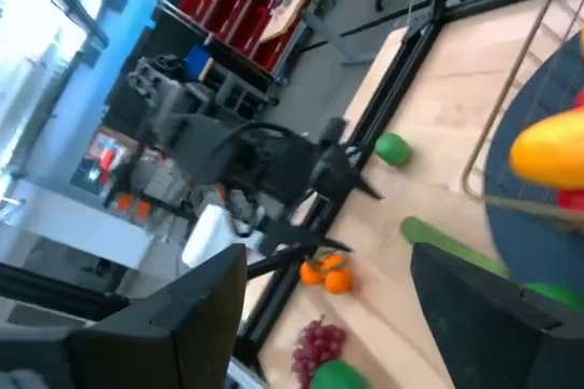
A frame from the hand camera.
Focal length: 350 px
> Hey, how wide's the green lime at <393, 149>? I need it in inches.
Approx. 2.3 inches
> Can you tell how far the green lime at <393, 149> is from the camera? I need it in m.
Approx. 0.542 meters
